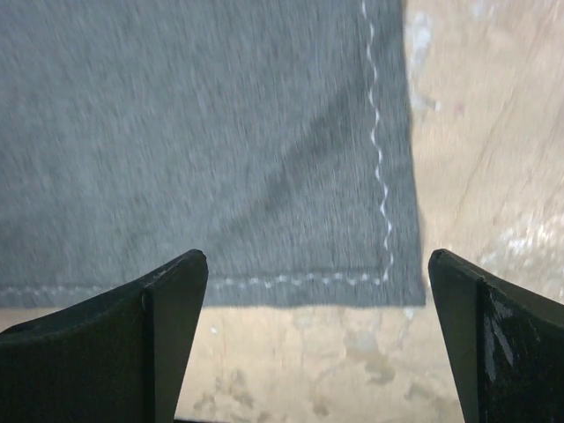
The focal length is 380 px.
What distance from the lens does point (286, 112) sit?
0.243 metres

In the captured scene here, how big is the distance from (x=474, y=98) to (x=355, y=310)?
0.511 ft

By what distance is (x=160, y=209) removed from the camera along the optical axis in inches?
11.91

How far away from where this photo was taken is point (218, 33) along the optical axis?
0.245 meters

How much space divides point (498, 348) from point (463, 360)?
0.026m

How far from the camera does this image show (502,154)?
0.660ft

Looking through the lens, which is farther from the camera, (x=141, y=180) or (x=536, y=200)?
(x=141, y=180)

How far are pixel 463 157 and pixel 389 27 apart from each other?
0.083 metres

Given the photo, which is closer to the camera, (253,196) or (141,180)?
(253,196)

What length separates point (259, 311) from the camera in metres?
0.295

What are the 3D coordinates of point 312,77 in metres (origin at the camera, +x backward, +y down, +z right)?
(-0.230, -0.080, 0.019)

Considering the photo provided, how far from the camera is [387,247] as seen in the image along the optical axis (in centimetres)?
24.1

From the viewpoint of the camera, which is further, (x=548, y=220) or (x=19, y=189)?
(x=19, y=189)

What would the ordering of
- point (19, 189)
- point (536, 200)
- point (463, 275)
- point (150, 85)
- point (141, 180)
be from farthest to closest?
point (19, 189) > point (141, 180) > point (150, 85) > point (536, 200) > point (463, 275)

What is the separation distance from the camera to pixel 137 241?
32.0 centimetres

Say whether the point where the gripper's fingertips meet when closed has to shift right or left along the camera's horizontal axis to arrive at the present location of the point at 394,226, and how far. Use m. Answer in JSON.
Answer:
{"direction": "right", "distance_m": 0.057}

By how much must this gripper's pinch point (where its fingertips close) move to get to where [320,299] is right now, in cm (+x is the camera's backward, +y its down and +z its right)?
(-12.3, 4.5, 1.4)

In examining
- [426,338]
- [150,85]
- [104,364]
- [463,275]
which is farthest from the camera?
[150,85]

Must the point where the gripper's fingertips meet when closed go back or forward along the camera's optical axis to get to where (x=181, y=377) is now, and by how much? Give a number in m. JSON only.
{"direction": "back", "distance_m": 0.023}

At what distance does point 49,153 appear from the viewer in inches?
12.97

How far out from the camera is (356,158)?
23.4 cm

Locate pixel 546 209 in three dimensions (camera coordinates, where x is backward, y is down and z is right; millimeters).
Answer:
(-200, -1, 149)

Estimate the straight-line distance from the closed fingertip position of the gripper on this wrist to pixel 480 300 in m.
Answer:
0.065

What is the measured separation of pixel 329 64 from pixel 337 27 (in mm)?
20

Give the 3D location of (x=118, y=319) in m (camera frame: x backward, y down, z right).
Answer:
(-0.089, 0.024, -0.036)

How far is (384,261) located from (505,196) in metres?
0.083

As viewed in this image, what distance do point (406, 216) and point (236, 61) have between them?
144 millimetres
